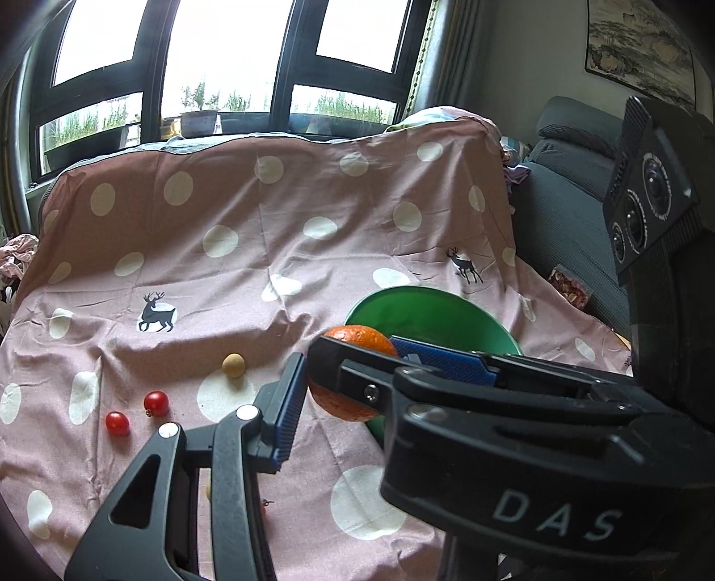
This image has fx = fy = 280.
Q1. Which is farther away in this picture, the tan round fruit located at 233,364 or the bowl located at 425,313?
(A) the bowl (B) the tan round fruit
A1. A

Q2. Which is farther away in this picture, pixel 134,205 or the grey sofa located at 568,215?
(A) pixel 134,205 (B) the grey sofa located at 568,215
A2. B

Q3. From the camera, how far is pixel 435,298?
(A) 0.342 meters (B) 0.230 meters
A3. A

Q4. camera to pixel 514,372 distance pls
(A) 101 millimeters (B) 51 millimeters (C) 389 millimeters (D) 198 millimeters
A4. A

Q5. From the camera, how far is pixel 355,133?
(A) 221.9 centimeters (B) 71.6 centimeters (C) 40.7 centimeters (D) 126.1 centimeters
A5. D

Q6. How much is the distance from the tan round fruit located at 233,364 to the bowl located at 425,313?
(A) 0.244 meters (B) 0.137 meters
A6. A

